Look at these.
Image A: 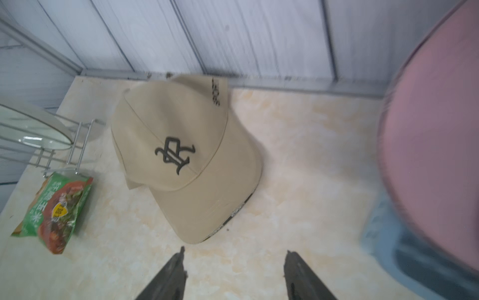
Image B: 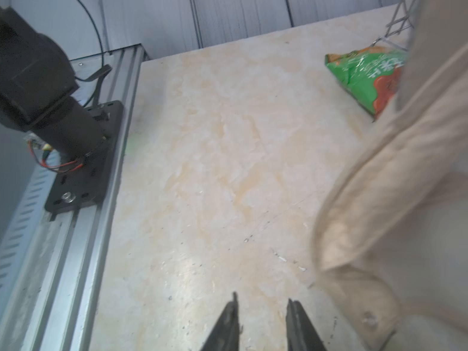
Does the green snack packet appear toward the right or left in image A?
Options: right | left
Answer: left
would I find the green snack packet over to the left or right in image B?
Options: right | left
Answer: right
